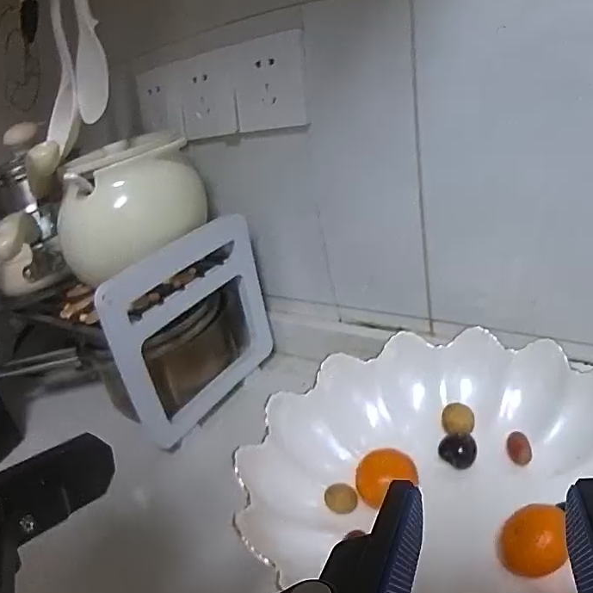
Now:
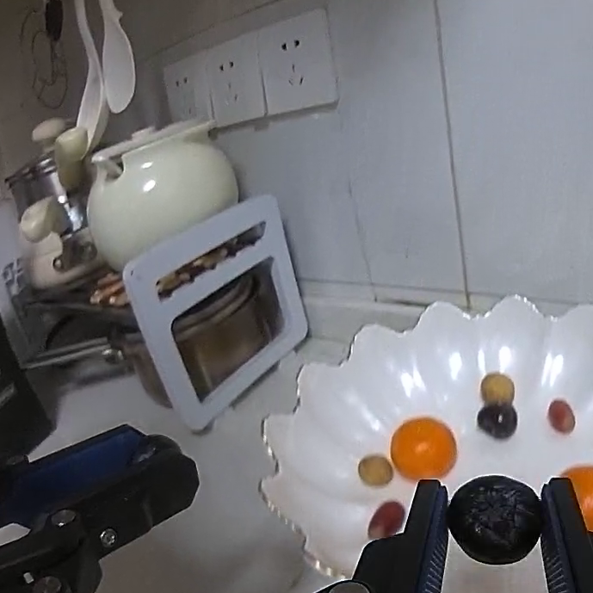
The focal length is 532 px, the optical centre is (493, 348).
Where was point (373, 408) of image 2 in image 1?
[339, 437]
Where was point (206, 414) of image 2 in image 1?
[175, 432]
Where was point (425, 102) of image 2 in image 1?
[396, 132]
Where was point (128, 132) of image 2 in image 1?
[100, 142]
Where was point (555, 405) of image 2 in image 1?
[513, 438]
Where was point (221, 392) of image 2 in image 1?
[189, 411]
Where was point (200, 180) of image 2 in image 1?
[171, 198]
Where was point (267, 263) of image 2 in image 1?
[235, 282]
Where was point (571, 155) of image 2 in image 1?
[538, 194]
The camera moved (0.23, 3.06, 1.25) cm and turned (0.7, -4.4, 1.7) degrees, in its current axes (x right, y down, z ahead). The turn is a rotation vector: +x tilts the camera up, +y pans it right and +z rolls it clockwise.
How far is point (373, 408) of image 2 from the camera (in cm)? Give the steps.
Match in image 1: (339, 437)
Lens distortion: too large to triangulate
Depth by eye ≈ 39.1 cm
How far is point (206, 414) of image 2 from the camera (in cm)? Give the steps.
Match in image 1: (175, 432)
Lens distortion: too large to triangulate
Depth by eye ≈ 41.8 cm
